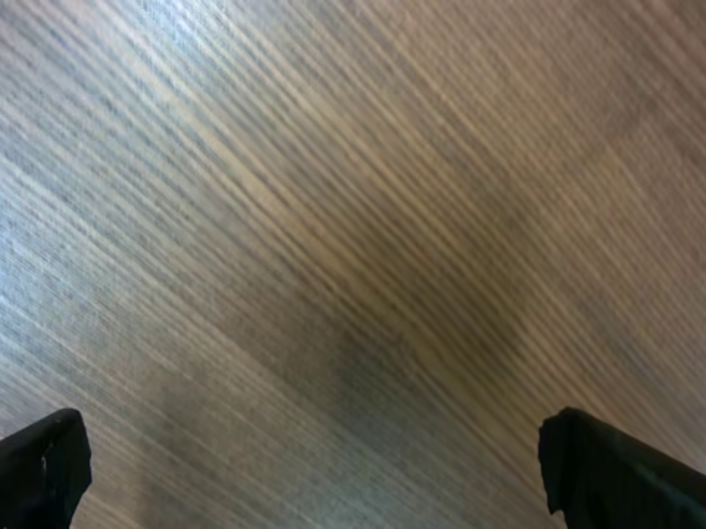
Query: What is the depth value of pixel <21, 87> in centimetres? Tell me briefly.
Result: Around 12 cm.
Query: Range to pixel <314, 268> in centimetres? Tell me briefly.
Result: Roughly 13 cm from the viewpoint.
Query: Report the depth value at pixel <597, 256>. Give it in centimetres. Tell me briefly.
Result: About 14 cm from the camera.
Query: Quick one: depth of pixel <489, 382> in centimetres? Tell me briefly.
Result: I'd estimate 15 cm.
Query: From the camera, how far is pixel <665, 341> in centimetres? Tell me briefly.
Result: Roughly 15 cm.
